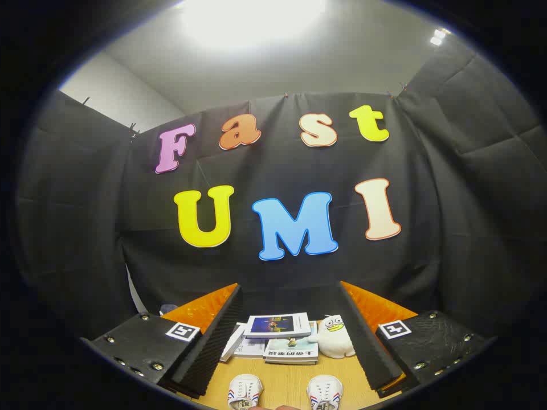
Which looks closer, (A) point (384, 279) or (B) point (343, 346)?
(B) point (343, 346)

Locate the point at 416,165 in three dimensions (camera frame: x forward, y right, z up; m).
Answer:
(0.709, 0.701, 0.238)

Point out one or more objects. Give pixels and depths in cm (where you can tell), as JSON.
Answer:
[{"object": "light wooden table", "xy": [284, 382]}, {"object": "white plush duck", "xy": [334, 337], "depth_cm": 39.3}]

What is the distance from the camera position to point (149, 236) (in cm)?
91.8

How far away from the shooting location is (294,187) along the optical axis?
843 mm

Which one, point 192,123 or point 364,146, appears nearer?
point 364,146

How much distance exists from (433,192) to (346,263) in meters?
0.59

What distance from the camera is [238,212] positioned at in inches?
34.24

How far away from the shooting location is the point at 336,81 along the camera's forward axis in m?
1.89

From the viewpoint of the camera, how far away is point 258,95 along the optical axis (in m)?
2.33

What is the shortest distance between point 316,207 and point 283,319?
21.88 inches

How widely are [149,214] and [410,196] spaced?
1400 millimetres

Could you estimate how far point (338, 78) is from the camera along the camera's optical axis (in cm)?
184.5

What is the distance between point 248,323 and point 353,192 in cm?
77.8

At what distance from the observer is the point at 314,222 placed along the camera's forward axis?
79.1 centimetres

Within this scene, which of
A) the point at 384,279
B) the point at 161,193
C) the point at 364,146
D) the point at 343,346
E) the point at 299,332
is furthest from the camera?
the point at 161,193

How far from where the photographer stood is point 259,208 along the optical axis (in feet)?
2.78

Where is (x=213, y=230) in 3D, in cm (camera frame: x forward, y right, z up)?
(86.6, -29.3, -14.1)
